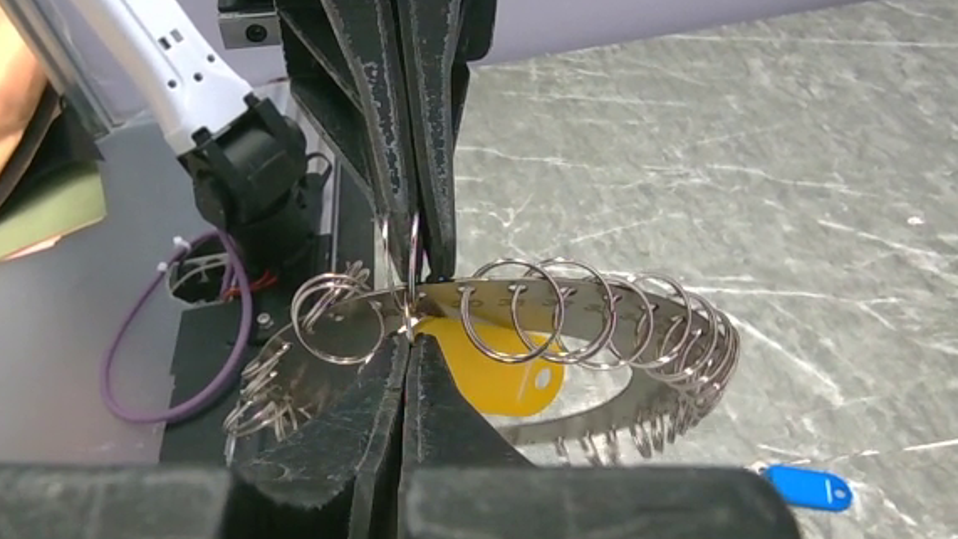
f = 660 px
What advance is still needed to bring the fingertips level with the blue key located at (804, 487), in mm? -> About 68 mm along the axis.
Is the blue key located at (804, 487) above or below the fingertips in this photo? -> In the photo, the blue key located at (804, 487) is below the fingertips.
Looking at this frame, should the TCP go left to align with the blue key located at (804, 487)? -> No.
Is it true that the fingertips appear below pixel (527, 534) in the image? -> No.
